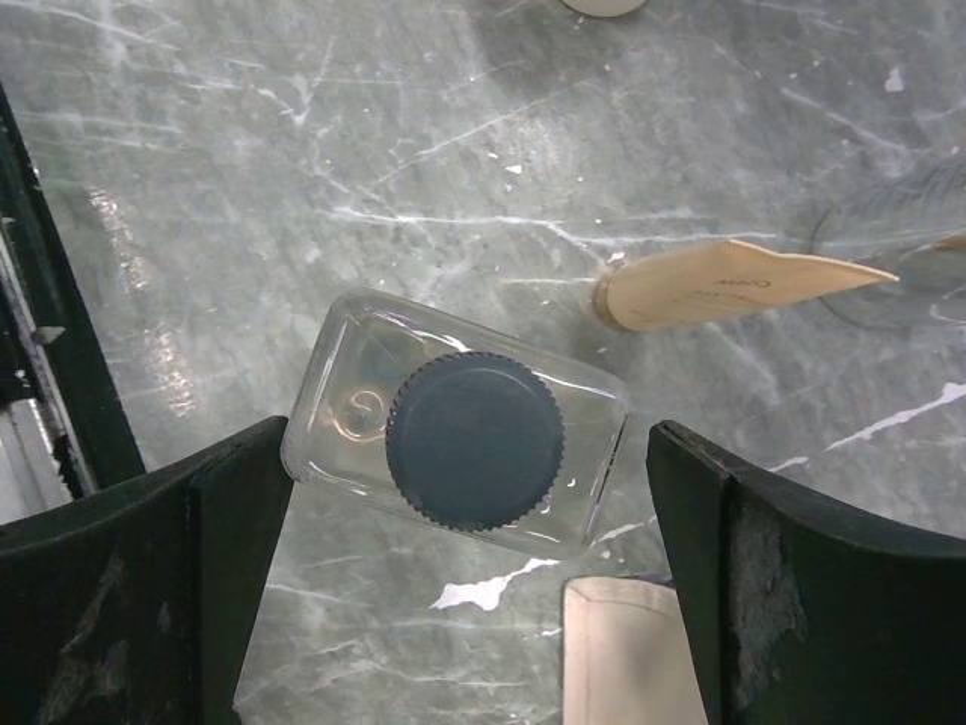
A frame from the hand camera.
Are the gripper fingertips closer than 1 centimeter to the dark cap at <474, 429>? no
